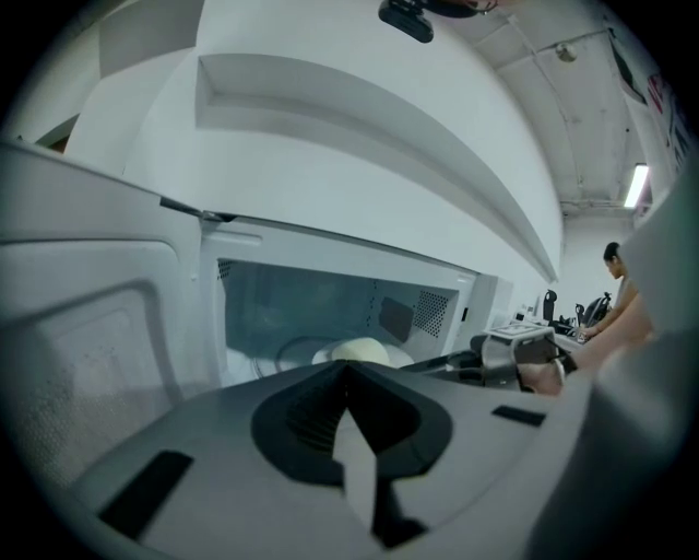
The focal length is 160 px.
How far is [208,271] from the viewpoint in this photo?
0.103 meters

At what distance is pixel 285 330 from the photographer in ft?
1.188

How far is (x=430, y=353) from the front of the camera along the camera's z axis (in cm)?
23.7

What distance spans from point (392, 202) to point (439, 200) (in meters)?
0.247

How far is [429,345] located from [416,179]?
583 millimetres

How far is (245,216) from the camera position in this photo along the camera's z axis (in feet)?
0.341

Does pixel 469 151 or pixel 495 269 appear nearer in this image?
pixel 469 151

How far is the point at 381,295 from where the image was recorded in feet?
1.269

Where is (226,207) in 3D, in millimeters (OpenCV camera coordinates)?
(-323, -195, 356)

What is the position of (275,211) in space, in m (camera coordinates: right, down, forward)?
(-0.198, -0.187, 0.404)

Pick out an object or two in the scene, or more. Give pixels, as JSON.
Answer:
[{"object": "food", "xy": [357, 351]}, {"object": "person", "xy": [629, 292]}]

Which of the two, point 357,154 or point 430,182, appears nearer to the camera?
point 357,154

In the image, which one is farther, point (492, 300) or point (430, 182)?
point (430, 182)

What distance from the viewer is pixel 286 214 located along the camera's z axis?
0.415 m

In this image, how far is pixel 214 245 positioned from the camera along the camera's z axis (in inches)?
3.97

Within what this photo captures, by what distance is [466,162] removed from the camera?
49.9cm

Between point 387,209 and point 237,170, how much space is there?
1.526ft

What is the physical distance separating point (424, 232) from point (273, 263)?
0.606 meters
